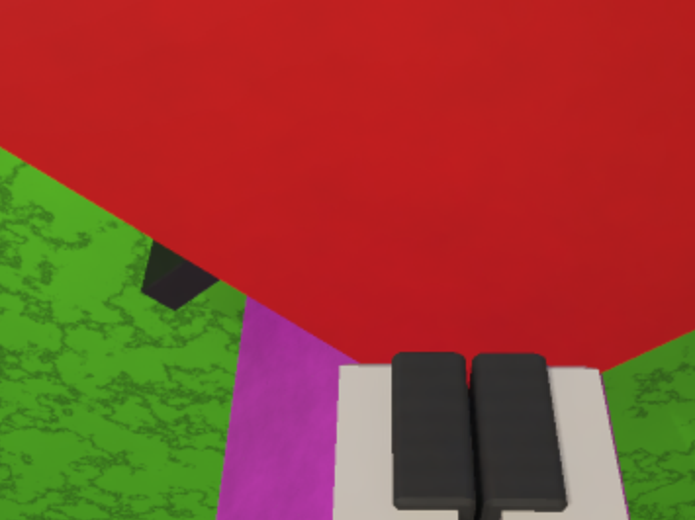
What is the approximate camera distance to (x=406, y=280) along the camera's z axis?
0.512m

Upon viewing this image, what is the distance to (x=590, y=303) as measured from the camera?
0.523 m

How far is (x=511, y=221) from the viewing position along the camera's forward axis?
47.4 cm

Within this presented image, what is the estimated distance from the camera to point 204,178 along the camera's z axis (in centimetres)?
45.8

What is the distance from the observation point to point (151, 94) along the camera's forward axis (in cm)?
41.8

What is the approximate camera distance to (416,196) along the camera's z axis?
0.462 m

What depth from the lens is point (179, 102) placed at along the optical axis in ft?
1.382

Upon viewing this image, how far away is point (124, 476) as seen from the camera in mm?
2559
